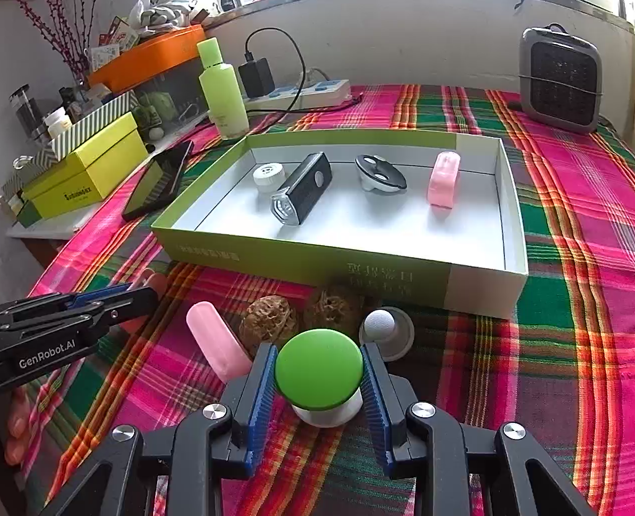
What is the distance between the camera and the grey disc at (380,174)?
Options: 18 in | 39 in | 4 in | 9 in
9 in
Is the green box at (487,285) nearer the camera than the spot at (110,169) is?
Options: No | Yes
Yes
I'm checking: the green-topped white knob at (319,371) further than 6.9 in from the camera?
Options: Yes | No
No
Looking at this photo, what's the depth of the black lamp at (303,189)?
Options: 4 in | 9 in | 1 in | 2 in
9 in
Find the distance between the spot at (530,222) and the camera.
Options: 16 in | 7 in | 11 in | 5 in
7 in
the camera and the spot at (362,375) more than 2 in apart?
Options: No | Yes
Yes
Give the 3D distance separating the white cap at (267,174) and the black lamp at (303,189).
Options: 2 in | 1 in
2 in
